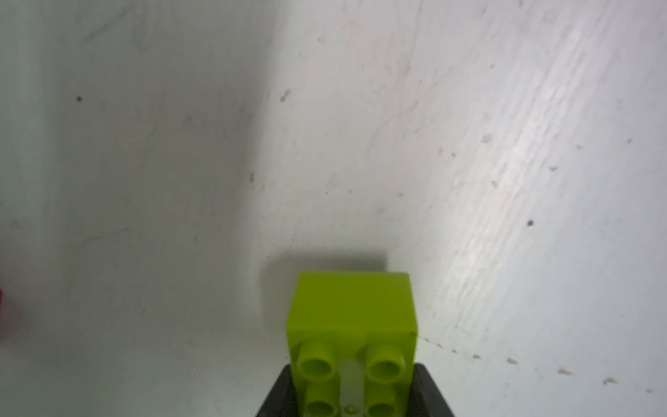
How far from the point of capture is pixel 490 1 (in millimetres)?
71

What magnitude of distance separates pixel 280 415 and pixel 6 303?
127mm

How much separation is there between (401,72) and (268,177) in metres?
0.047

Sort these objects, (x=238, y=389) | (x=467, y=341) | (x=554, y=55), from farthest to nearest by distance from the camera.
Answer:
(x=238, y=389), (x=467, y=341), (x=554, y=55)

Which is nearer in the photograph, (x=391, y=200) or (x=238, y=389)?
(x=391, y=200)

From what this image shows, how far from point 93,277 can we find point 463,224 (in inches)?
5.14

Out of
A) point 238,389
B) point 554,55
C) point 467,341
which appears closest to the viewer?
point 554,55

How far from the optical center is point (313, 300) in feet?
0.266

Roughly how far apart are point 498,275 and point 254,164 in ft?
0.271

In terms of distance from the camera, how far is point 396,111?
3.25 inches

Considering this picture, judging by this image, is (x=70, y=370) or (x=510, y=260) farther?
(x=70, y=370)

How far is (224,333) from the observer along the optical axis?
0.119 m

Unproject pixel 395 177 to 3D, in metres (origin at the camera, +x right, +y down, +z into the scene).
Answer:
(0.018, -0.009, 0.089)

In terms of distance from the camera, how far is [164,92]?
0.091 meters

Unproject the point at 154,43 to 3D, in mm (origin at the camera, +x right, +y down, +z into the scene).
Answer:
(-48, -42, 87)

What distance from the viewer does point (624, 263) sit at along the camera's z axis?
0.283 ft

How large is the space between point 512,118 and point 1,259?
179 mm

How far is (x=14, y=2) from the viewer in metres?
0.090

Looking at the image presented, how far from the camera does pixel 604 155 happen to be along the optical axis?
78mm

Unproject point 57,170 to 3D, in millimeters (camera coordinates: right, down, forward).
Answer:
(-88, -11, 106)

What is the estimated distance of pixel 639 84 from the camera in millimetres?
71

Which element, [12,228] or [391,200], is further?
[12,228]
